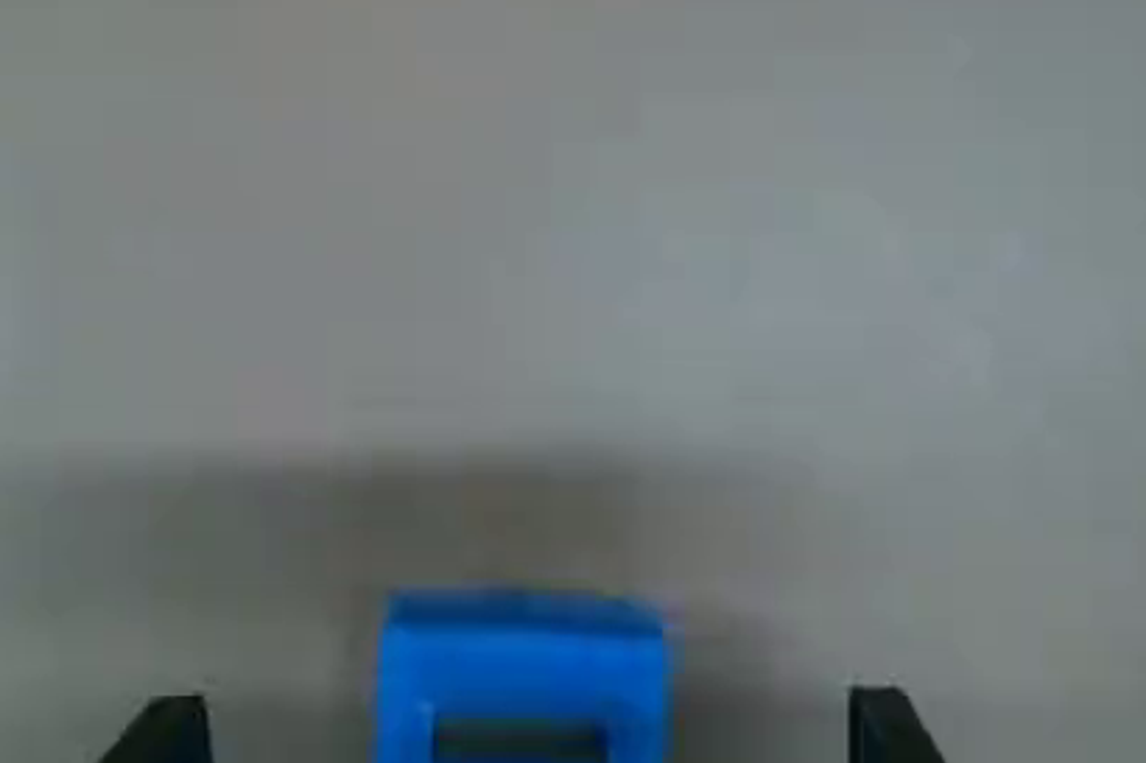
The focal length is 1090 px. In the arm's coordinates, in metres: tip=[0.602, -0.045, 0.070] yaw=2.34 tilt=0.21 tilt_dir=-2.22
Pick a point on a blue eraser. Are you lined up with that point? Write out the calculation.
Blue eraser: pixel (524, 705)
Going straight down, the gripper lands at: (554, 659)
Gap right in the image ≈ -0.006 m
Gap up in the image ≈ -0.007 m
Image right, in the arm's axes = (cos(yaw), sin(yaw)) = (cos(2.34), sin(2.34)) = (-0.696, 0.718)
Image up, in the arm's axes = (-sin(yaw), cos(yaw)) = (-0.718, -0.696)
Move = gap right × image right + gap up × image up = -0.006 × (-0.696, 0.718) + (-0.007) × (-0.718, -0.696) = (0.009, 0.001) m
Goal = tip + move = (0.602, -0.045) + (0.009, 0.001) = (0.611, -0.044) m
Distance to move = √(0.009² + 0.001²) = 0.009 m
Lined up (within 0.02 m)? 0.009 < 0.02, so yes
